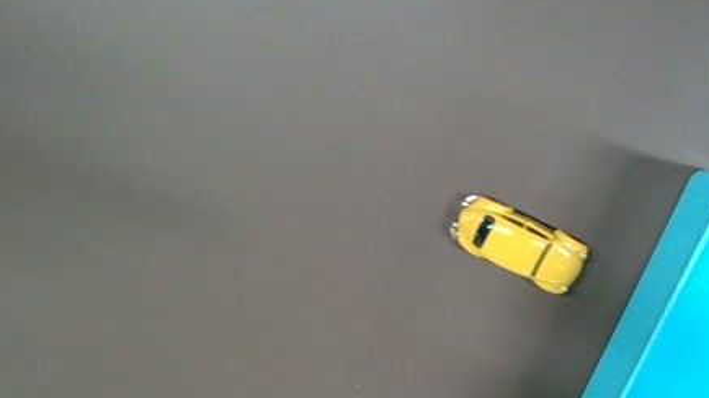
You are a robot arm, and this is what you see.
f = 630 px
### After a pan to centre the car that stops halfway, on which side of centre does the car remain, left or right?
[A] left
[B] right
[B] right

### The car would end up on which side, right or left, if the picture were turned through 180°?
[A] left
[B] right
[A] left

